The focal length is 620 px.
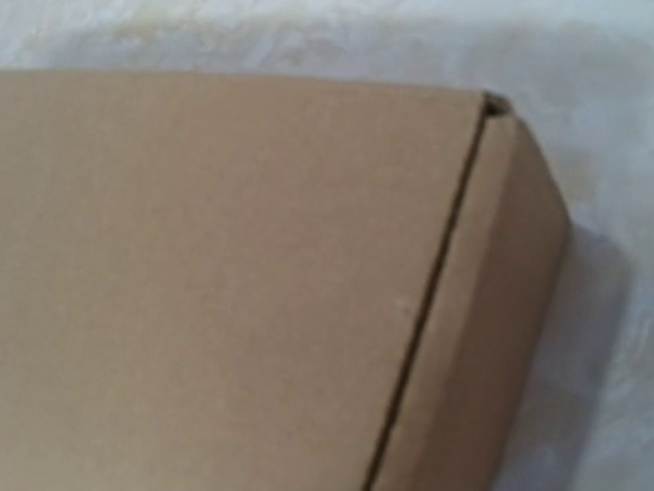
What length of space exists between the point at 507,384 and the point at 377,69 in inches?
4.00

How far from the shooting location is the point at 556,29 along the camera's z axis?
6.09 inches

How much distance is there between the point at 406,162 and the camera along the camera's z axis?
10.3cm

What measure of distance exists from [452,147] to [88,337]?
8.3cm

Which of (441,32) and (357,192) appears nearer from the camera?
(357,192)

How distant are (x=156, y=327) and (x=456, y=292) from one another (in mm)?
58

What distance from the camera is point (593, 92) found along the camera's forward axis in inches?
5.73

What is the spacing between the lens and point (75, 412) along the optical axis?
0.394 ft

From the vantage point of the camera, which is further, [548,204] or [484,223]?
[548,204]

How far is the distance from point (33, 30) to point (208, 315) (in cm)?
27.4

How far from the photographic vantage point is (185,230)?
0.121 metres

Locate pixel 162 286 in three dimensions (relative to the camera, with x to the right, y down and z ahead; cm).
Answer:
(-3.2, 0.8, 12.0)

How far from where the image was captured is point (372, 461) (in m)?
0.092

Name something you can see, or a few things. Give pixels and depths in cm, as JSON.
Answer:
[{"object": "paper box", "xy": [182, 300], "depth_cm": 11.6}]

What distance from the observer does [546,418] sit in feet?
0.437

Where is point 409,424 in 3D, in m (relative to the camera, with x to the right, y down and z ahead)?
(0.013, 0.027, 0.092)

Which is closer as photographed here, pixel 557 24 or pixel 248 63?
pixel 557 24

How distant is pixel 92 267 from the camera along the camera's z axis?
129 mm
